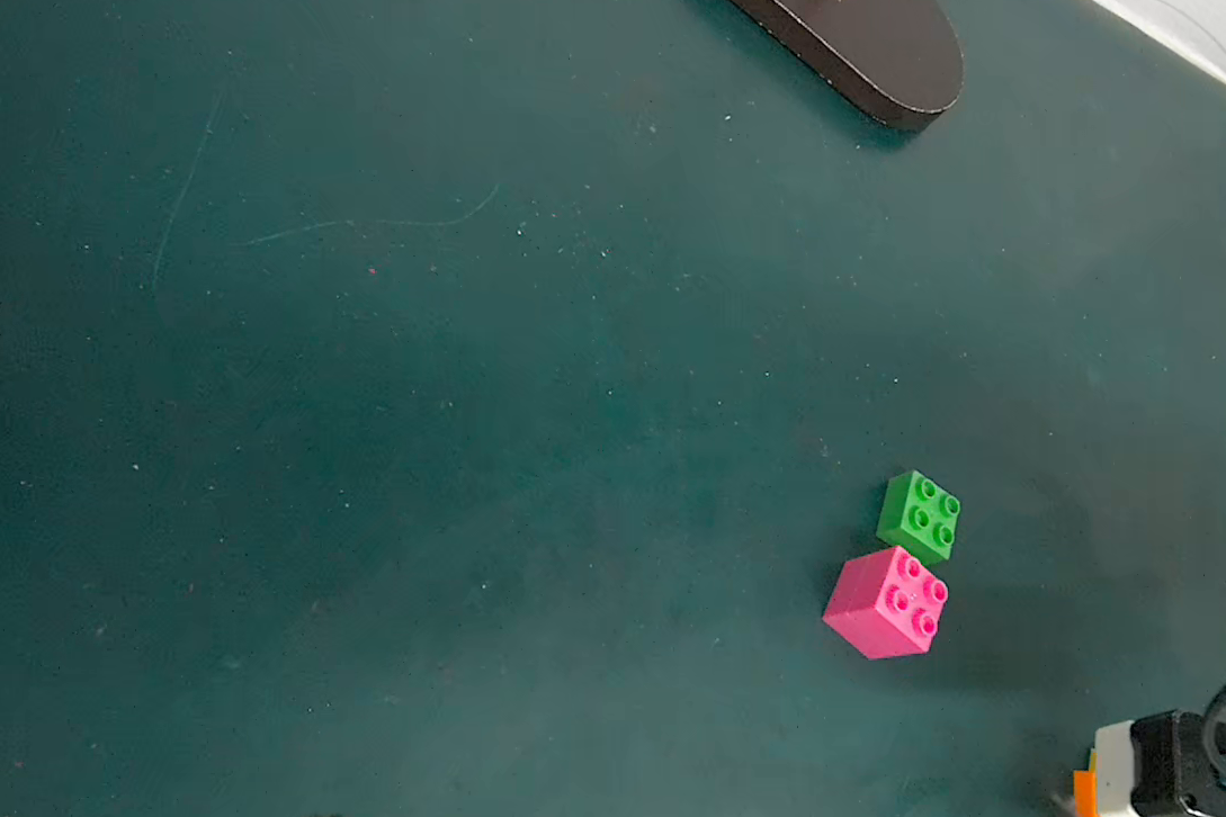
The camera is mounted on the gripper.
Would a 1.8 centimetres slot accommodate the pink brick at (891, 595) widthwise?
No.
